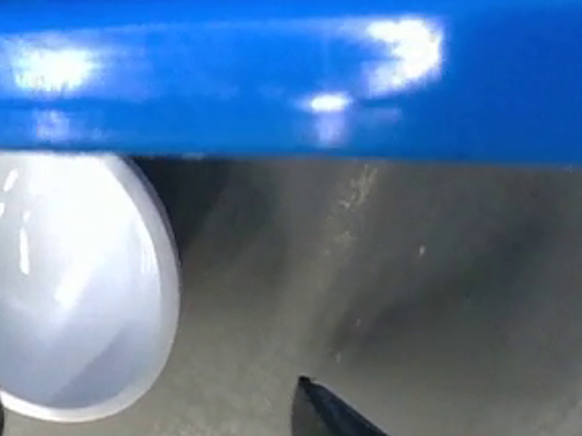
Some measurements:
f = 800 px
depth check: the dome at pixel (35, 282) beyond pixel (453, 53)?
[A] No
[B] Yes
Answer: B
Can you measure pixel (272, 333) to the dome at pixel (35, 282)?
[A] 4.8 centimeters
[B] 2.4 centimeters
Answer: A
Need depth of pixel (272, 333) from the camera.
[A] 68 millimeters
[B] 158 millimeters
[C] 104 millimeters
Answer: B
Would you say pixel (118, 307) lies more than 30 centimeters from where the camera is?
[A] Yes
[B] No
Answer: B
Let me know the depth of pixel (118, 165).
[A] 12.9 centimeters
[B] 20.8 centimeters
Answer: A
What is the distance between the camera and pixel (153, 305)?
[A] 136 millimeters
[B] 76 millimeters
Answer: A
